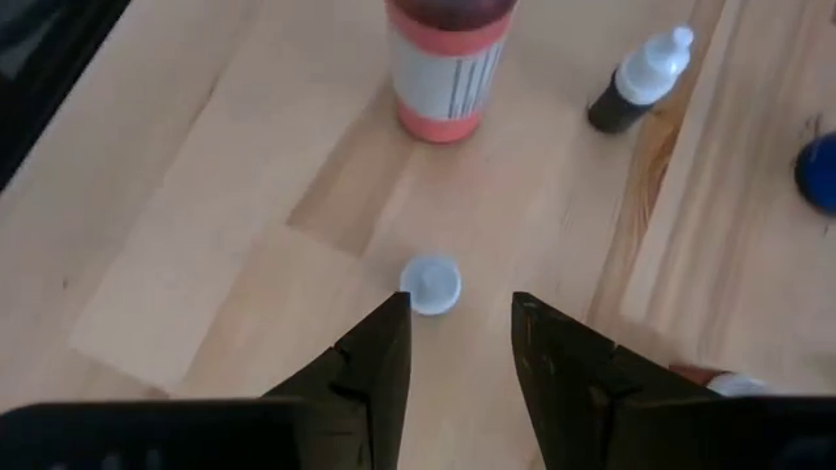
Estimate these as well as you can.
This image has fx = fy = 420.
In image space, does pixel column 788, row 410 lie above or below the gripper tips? Below
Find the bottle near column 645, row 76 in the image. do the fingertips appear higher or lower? Lower
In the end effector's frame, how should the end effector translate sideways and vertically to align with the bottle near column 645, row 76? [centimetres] Right: 6.0 cm, then up: 5.6 cm
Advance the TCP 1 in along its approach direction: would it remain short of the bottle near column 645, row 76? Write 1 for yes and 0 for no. 1
